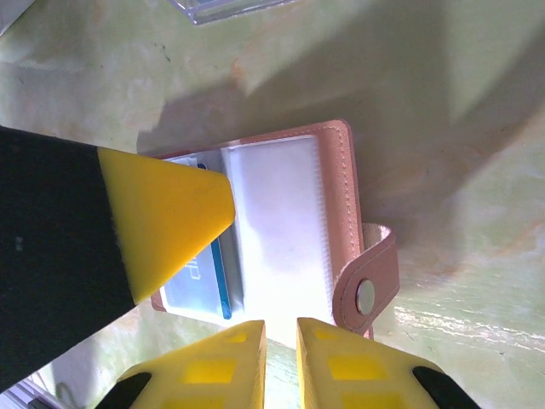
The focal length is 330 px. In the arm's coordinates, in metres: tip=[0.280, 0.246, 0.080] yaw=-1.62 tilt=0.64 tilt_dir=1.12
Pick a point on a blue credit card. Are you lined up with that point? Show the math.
Blue credit card: pixel (202, 285)
Where the gripper would land if it went straight down: (353, 272)
Error right in the picture ≈ -0.088 m
Error up in the picture ≈ -0.025 m
Picture right, in the arm's axes = (cos(yaw), sin(yaw)) = (cos(-1.62), sin(-1.62)) = (-0.049, -0.999)
Picture up, in the arm's axes = (-sin(yaw), cos(yaw)) = (0.999, -0.049)
Move = error right × picture right + error up × picture up = -0.088 × (-0.049, -0.999) + (-0.025) × (0.999, -0.049) = (-0.021, 0.089) m
Target = tip + move = (0.280, 0.246) + (-0.021, 0.089) = (0.259, 0.335) m
Distance to move = √((-0.021)² + 0.089²) = 0.091 m
Lined up (within 0.02 m)? 0.091 ≥ 0.02, so no
